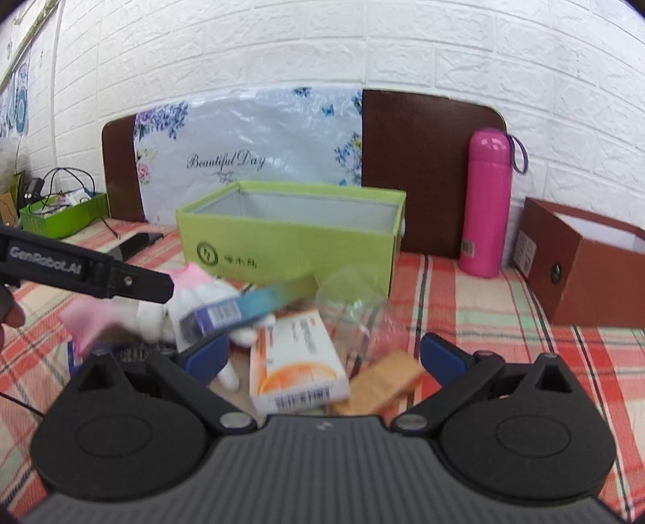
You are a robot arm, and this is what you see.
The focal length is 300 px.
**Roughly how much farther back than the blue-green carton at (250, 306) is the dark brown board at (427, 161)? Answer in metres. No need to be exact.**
0.15

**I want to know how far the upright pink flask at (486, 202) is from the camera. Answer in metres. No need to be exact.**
0.34

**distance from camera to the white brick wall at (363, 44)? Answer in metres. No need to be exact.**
0.37

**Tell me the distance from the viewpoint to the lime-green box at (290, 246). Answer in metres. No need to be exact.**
0.32

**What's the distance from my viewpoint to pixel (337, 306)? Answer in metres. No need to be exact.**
0.30

